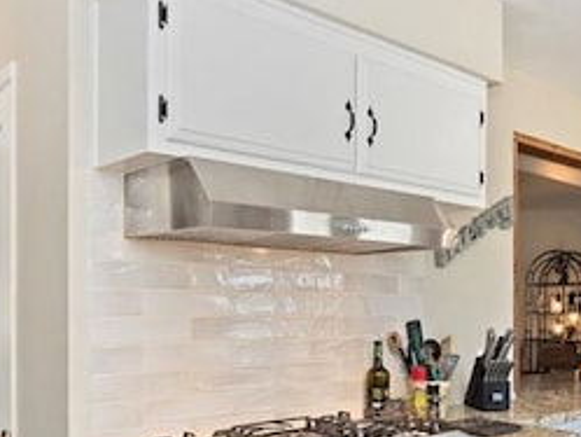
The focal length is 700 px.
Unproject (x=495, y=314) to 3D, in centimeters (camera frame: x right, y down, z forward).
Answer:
(94, 44, 308)

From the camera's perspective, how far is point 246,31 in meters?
2.00

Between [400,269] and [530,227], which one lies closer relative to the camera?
[400,269]

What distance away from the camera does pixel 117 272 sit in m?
1.96

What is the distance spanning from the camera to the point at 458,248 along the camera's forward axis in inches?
119

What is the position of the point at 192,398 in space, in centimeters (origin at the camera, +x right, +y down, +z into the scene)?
(-29, 54, 205)

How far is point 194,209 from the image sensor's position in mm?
1762

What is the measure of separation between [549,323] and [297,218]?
5915mm

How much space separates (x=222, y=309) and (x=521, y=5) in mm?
1700

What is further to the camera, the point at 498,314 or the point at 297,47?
the point at 498,314

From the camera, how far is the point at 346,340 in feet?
8.21

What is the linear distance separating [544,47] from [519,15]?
0.40m

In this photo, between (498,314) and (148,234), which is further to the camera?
(498,314)

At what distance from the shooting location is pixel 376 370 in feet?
8.19

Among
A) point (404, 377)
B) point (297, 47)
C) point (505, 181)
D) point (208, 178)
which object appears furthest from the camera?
point (505, 181)

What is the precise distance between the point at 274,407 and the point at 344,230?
0.69 m

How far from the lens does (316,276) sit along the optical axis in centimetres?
245

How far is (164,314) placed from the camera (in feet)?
6.70

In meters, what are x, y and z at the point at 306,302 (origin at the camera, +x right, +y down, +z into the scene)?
(0.06, 0.30, 2.41)

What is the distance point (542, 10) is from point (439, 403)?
1.61m

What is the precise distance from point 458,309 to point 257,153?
1.44 meters

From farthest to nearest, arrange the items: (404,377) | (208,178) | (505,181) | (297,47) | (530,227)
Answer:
(530,227) > (505,181) > (404,377) > (297,47) > (208,178)

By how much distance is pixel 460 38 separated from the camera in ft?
8.49
